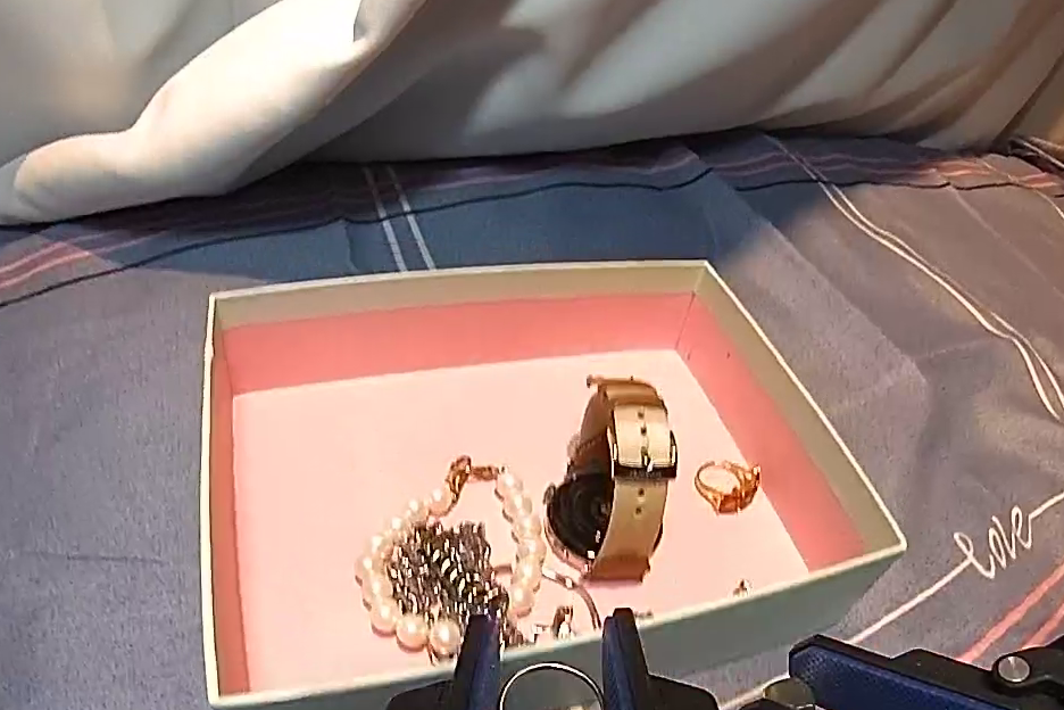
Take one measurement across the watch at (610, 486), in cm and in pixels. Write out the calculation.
Physical span ≈ 6.5 cm
Endpoints: (587, 577), (639, 379)
Span in the image = √((639 − 587)² + (577 − 379)²) = 205 px
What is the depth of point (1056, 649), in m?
0.114
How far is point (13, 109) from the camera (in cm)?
26.4
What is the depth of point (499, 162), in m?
0.389
